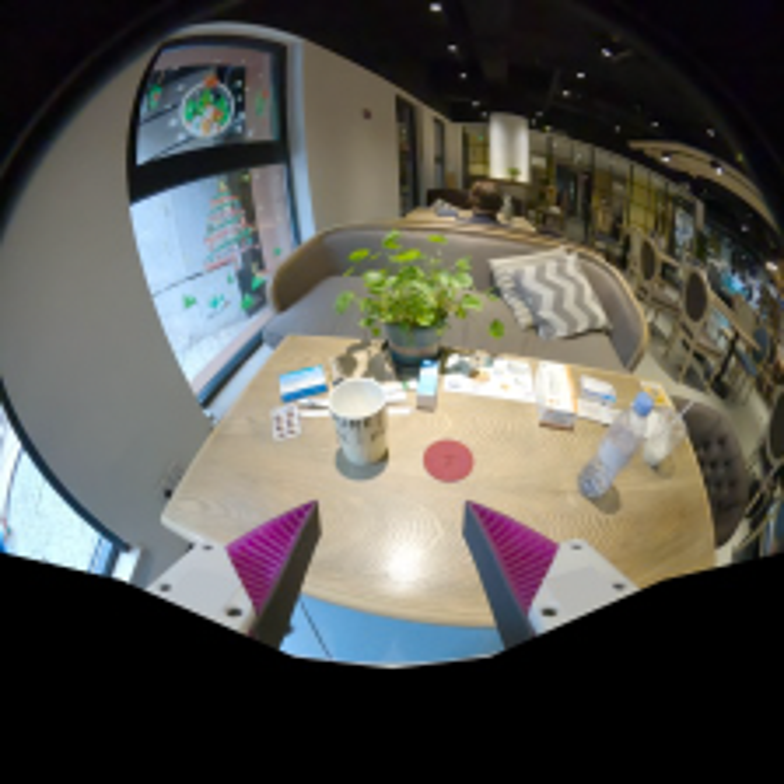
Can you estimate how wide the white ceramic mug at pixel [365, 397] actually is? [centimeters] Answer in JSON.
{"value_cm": 7.8}
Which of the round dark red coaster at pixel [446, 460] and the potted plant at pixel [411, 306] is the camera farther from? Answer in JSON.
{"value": "potted plant"}
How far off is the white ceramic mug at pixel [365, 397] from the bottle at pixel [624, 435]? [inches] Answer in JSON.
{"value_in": 16.5}
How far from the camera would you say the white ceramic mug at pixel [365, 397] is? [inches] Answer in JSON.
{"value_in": 20.0}
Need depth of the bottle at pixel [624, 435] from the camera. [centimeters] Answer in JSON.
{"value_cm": 34.5}
